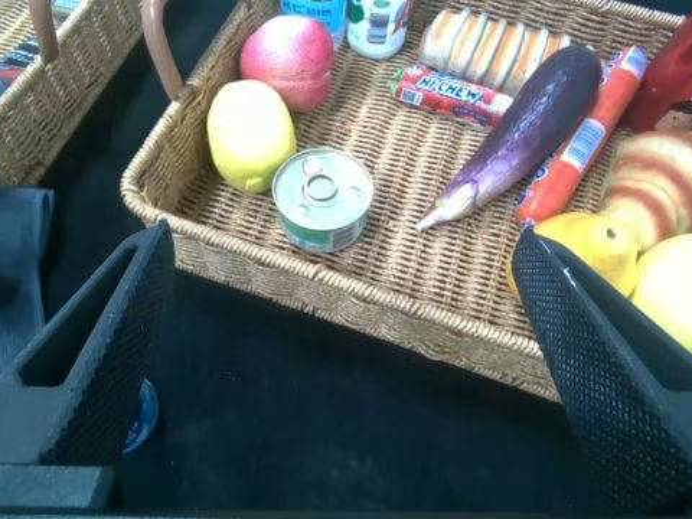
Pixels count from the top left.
Need the closer of the spot at pixel (18, 326) and the spot at pixel (438, 75) to the camera. The spot at pixel (18, 326), it seems.
Need the closer of the spot at pixel (54, 100) and the spot at pixel (142, 191) to the camera. The spot at pixel (142, 191), it seems.
How far does the camera sit from the spot at pixel (336, 23)? Use mm. Somewhere near 393mm.
Is the spot at pixel (682, 55) more distant from the camera than 870mm? True or false? false
